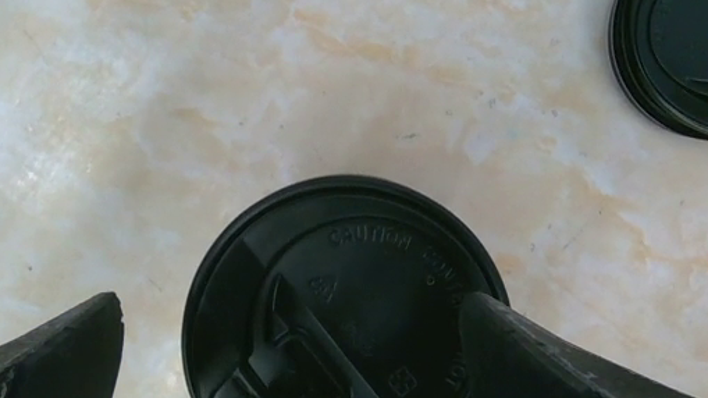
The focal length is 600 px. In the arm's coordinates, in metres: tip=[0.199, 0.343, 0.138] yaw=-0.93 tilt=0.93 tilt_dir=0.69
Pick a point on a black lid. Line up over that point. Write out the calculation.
Black lid: pixel (324, 363)
Going straight down, the gripper lands at: (290, 304)
Offset right in the image ≈ 0.008 m
Offset up in the image ≈ -0.014 m
Image right, in the arm's axes = (cos(yaw), sin(yaw)) = (cos(-0.93), sin(-0.93)) = (0.598, -0.802)
Image up, in the arm's axes = (-sin(yaw), cos(yaw)) = (0.802, 0.598)
Move = offset right * image right + offset up * image up = 0.008 * (0.598, -0.802) + (-0.014) * (0.802, 0.598) = (-0.006, -0.015) m
New position = tip + move = (0.199, 0.343) + (-0.006, -0.015) = (0.193, 0.328) m
Distance to move = sqrt((-0.006)^2 + (-0.015)^2) = 0.016 m
Lined up already (within 0.02 m)? 0.016 < 0.02, so yes
